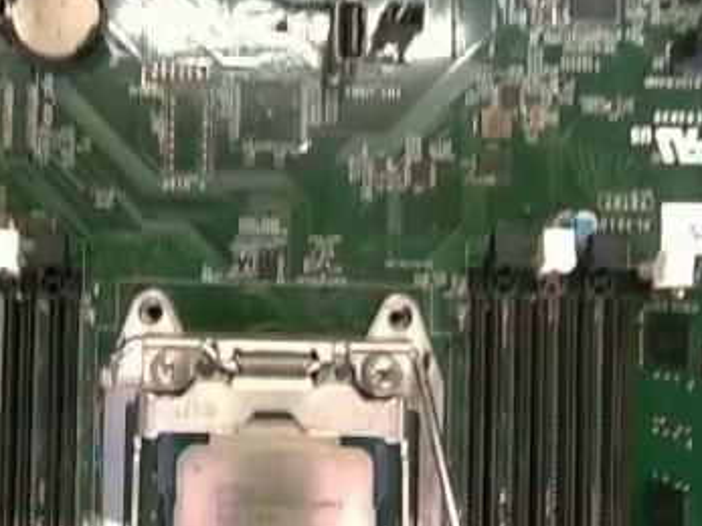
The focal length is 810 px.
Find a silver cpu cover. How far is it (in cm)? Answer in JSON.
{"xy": [282, 444], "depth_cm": 17.3}
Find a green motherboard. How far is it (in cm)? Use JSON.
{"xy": [326, 126], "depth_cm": 18.3}
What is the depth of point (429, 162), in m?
0.183
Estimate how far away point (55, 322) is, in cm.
18.0
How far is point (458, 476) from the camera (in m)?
0.179
